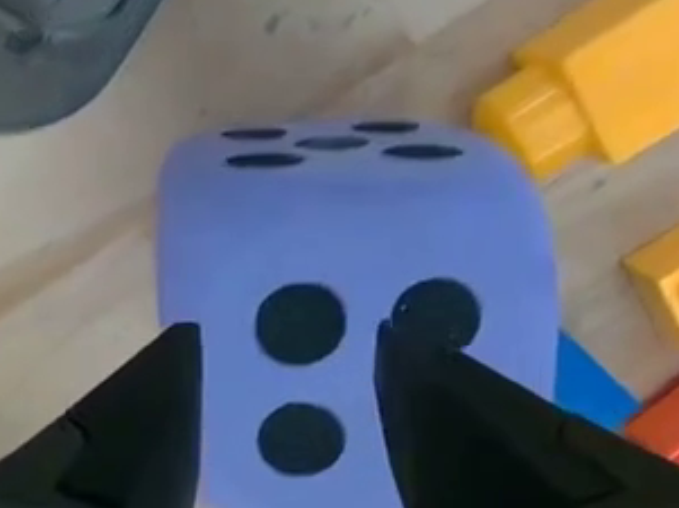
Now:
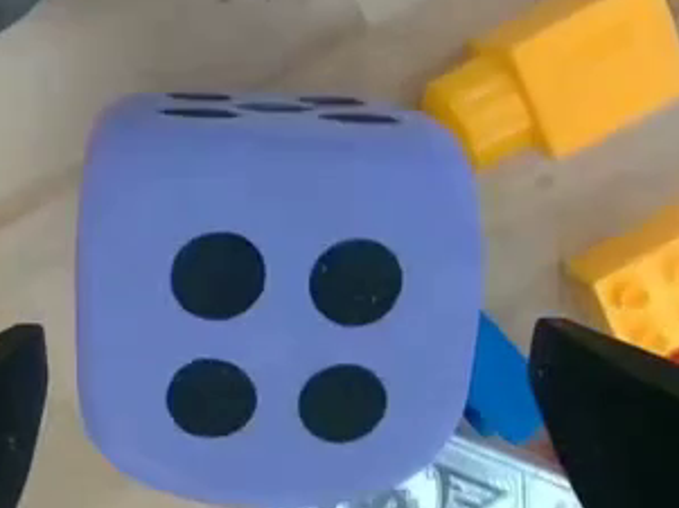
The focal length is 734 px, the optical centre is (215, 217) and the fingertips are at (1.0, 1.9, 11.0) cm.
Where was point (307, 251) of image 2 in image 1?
[386, 294]
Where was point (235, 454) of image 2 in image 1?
[325, 489]
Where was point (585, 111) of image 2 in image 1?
[641, 115]
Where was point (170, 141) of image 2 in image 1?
[241, 193]
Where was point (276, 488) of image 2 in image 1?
out of view
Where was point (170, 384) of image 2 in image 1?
[260, 429]
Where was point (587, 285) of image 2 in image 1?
[652, 283]
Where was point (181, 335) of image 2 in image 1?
[268, 382]
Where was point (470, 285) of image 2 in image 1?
[546, 309]
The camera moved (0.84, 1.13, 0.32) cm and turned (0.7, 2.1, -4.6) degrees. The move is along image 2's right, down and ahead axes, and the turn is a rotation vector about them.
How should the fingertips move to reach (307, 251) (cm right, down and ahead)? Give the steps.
In image 1: (386, 294)
Lens distortion: small
Without the rotation = (386, 294) rotated by (-0.7, -2.1, 4.6) degrees = (351, 315)
Disparity in y = 315 - 251 = 64 px
Pixels from centre = 315 - 217 = 98 px
Depth = (focal length * move down - pixels from centre * move ahead) / disparity = (734 * 1.13 - 98 * 0.32) / 64 = (829.42 - 31.36) / 64 = 798.06 / 64 = 12.5 cm
Right of the camera = (x - centre x) * depth / focal length = (307 - 215) * 12.5 / 734 = 1.6 cm
Down from the camera = (y - centre y) * depth / focal length = (251 - 217) * 12.5 / 734 = 0.6 cm
Offset = (right, down, depth) - fingertips = (1.6, 0.6, 12.5) - (1.0, 1.9, 11.0) = (0.6, -1.3, 1.5) cm
Between the fingers? no
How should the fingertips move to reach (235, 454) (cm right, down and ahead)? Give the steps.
In image 1: (325, 489)
Lens distortion: small
Without the rotation = (325, 489) rotated by (-0.7, -2.1, 4.6) degrees = (276, 505)
Disparity in y = 505 - 454 = 51 px
Pixels from centre = 505 - 217 = 288 px
Depth = (focal length * move down - pixels from centre * move ahead) / disparity = (734 * 1.13 - 288 * 0.32) / 51 = (829.42 - 92.16) / 51 = 737.26 / 51 = 14.5 cm
Right of the camera = (x - centre x) * depth / focal length = (235 - 215) * 14.5 / 734 = 0.4 cm
Down from the camera = (y - centre y) * depth / focal length = (454 - 217) * 14.5 / 734 = 4.7 cm
Offset = (right, down, depth) - fingertips = (0.4, 4.7, 14.5) - (1.0, 1.9, 11.0) = (-0.6, 2.8, 3.5) cm
Between the fingers? no
